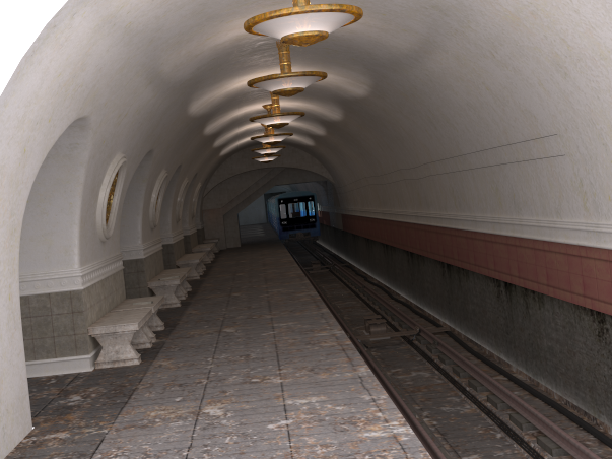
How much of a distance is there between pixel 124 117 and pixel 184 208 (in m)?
17.5

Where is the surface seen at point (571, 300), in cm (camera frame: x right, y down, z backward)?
(298, 79, -1032)

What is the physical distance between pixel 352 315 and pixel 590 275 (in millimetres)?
12248

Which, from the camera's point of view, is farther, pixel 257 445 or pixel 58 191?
pixel 58 191

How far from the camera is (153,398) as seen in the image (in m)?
8.72

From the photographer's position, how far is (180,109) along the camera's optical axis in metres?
14.7

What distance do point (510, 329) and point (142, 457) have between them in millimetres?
7969

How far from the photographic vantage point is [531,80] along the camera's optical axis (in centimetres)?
939

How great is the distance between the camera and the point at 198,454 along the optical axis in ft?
21.7

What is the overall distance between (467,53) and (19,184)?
17.4 ft

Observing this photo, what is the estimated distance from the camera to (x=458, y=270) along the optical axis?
54.0 ft

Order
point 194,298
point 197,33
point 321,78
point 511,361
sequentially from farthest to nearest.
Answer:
point 194,298 > point 511,361 > point 321,78 > point 197,33

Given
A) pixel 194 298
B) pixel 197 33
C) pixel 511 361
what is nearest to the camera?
pixel 197 33

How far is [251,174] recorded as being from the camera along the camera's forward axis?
118 ft

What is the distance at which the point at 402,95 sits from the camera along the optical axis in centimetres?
1456

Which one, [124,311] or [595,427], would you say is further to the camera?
[124,311]

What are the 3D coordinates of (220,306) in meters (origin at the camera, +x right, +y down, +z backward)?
(-1.53, 1.37, -16.14)

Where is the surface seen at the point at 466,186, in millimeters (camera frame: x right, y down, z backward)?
(2540, -688, -14434)

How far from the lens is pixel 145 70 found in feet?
33.4

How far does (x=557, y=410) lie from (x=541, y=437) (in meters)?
1.32

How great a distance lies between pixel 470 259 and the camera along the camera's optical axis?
14985mm

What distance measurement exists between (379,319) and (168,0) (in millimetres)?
11528

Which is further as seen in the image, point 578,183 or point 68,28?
point 578,183
